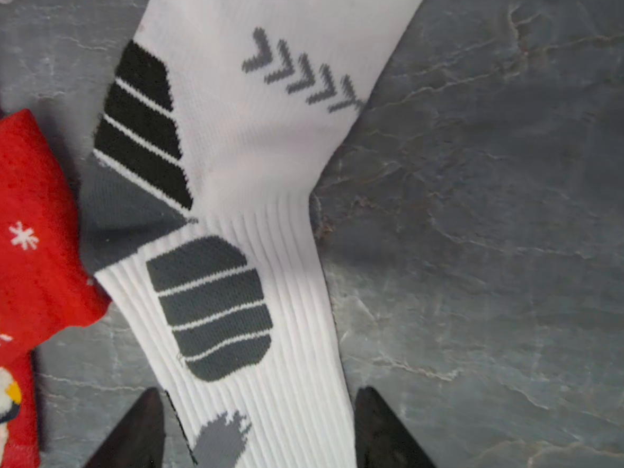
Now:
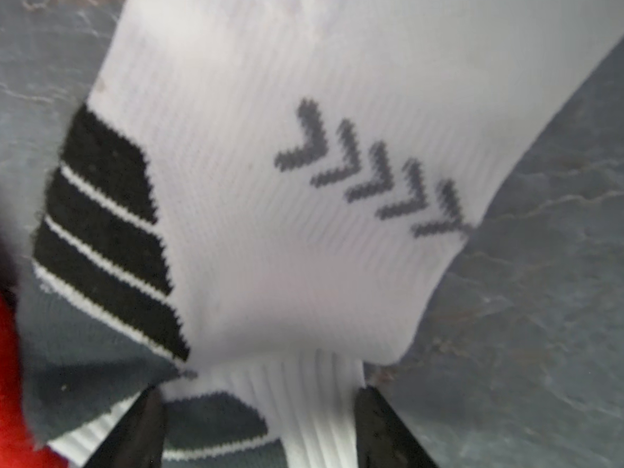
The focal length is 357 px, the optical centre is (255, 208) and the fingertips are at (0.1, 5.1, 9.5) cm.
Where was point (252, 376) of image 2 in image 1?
[234, 224]
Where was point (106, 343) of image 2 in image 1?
[138, 201]
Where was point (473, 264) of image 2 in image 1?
[373, 139]
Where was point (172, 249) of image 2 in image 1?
[182, 129]
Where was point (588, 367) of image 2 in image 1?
[457, 208]
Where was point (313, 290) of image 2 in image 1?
[270, 155]
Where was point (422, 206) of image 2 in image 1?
[333, 94]
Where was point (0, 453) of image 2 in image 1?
[64, 285]
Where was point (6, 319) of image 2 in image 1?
[71, 196]
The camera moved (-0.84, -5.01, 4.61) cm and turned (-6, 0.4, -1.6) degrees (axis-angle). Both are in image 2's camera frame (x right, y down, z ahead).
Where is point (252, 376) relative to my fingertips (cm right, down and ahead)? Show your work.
In image 1: (234, 224)
Lens distortion: small
Corrected for the turn = (234, 224) rotated by (6, -0.4, 1.6) degrees = (232, 186)
Disparity in y = 186 - 376 = -190 px
Pixels from centre = 186 - 208 = -22 px
Depth = (focal length · move down - pixels from centre · move ahead) / disparity = (357 · (-5.01) - (-22) · 4.61) / (-190) = (-1788.57 - (-101.42)) / (-190) = -1687.15 / (-190) = 8.9 cm
Right of the camera ≈ -0.1 cm
Down from the camera ≈ 3.9 cm
Offset = (right, down, depth) - fingertips = (-0.1, 3.9, 8.9) - (0.1, 5.1, 9.5) = (-0.2, -1.2, -0.6) cm
If I closed now, would that point be between the fingertips? maybe
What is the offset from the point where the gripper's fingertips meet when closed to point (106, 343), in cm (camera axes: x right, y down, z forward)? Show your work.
In image 1: (138, 201)
Lens distortion: small
Corrected for the turn = (138, 201) rotated by (6, -0.4, 1.6) degrees = (135, 160)
Disparity in y = 160 - 343 = -183 px
Pixels from centre = 160 - 208 = -48 px
Depth = (focal length · move down - pixels from centre · move ahead) / disparity = (357 · (-5.01) - (-48) · 4.61) / (-183) = (-1788.57 - (-221.28)) / (-183) = -1567.29 / (-183) = 8.6 cm
Right of the camera ≈ -3.6 cm
Down from the camera ≈ 3.0 cm
Offset = (right, down, depth) - fingertips = (-3.6, 3.0, 8.6) - (0.1, 5.1, 9.5) = (-3.7, -2.1, -0.9) cm
If I closed now, would that point be between the fingertips? no
